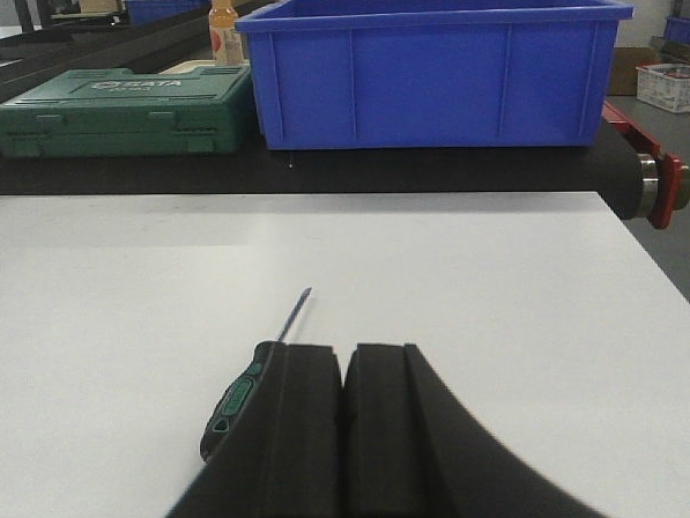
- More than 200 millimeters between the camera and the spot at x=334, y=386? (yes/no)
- No
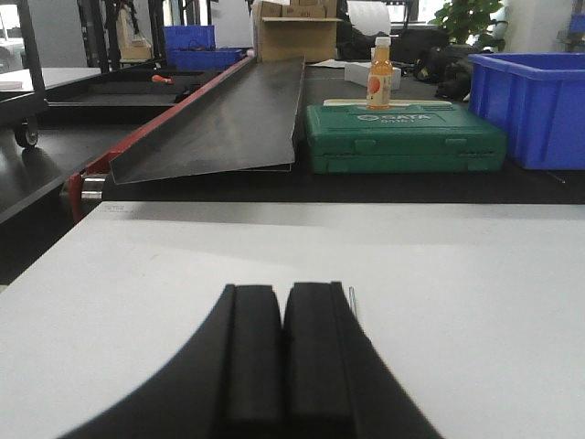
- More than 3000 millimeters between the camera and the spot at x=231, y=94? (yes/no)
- No
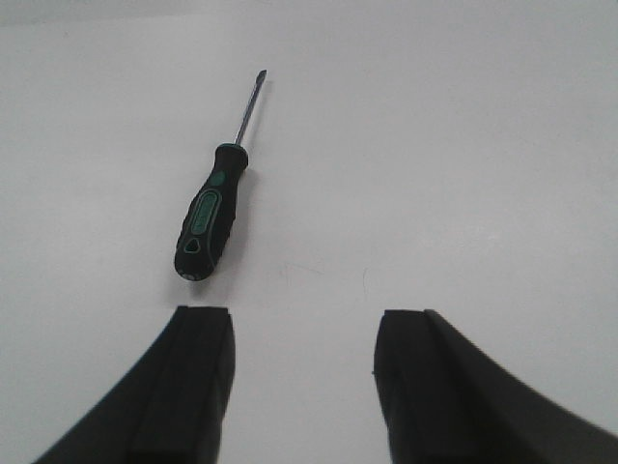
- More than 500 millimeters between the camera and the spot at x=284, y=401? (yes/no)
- No
